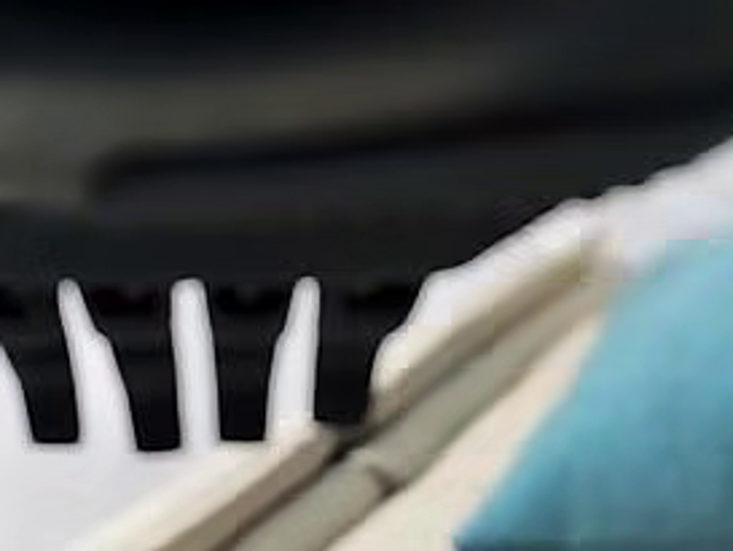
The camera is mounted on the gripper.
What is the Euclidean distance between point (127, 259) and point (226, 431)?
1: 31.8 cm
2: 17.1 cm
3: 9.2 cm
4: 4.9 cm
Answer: 4: 4.9 cm
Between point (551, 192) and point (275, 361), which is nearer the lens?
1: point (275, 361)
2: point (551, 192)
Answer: 2: point (551, 192)
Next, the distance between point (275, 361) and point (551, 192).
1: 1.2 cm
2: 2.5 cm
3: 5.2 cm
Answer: 3: 5.2 cm
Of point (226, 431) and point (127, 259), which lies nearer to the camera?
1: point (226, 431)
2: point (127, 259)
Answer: 2: point (127, 259)
